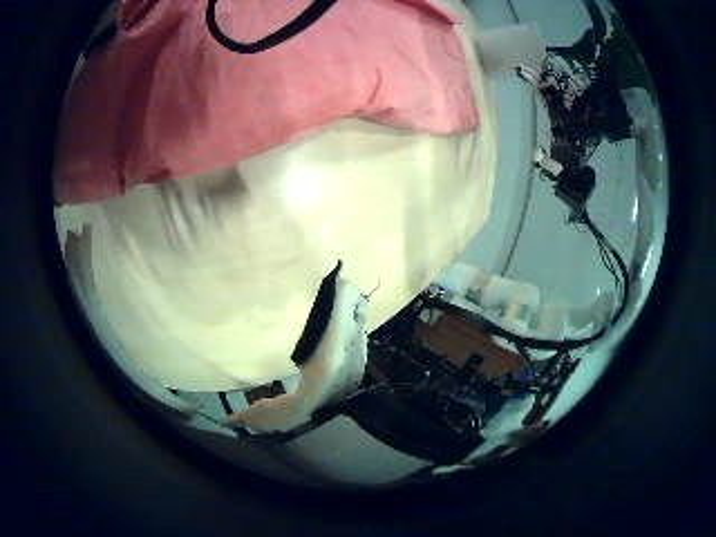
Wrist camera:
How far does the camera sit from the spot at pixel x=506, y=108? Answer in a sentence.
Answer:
In camera coordinates, the spot at pixel x=506, y=108 has a depth of 74.0 centimeters.
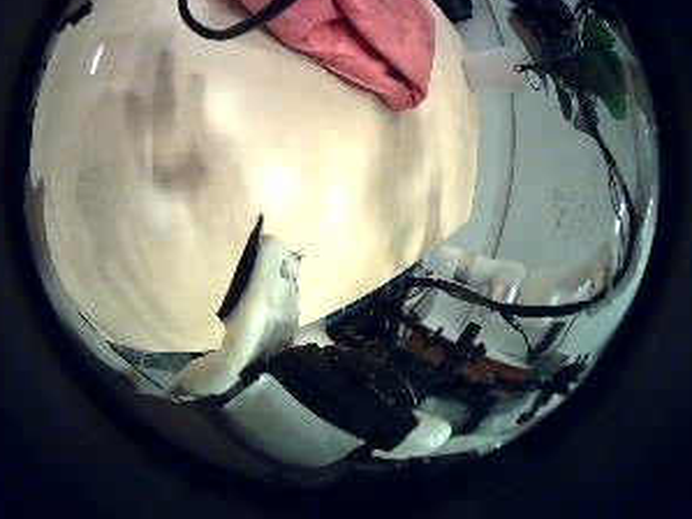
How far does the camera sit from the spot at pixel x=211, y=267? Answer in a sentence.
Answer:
In camera coordinates, the spot at pixel x=211, y=267 has a depth of 16.2 centimeters.
